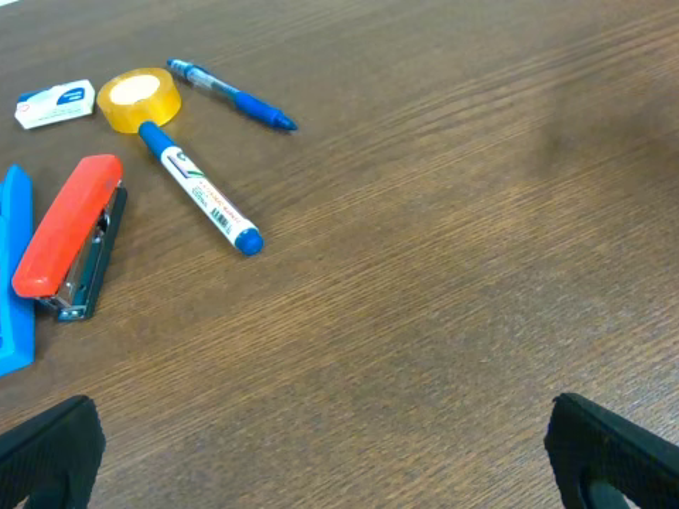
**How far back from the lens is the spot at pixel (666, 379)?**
19.8 centimeters.

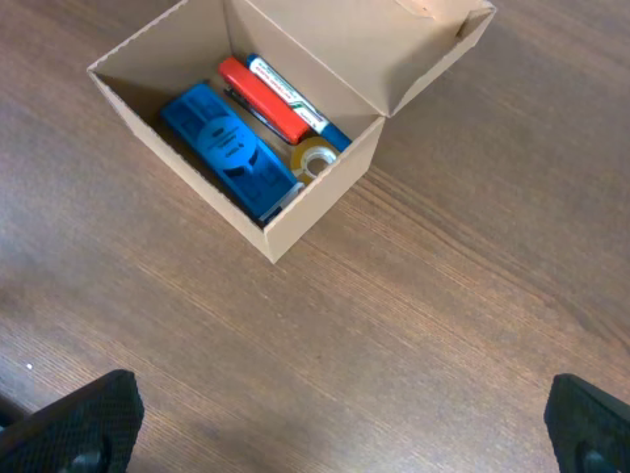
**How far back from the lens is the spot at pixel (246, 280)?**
39.6 centimeters.

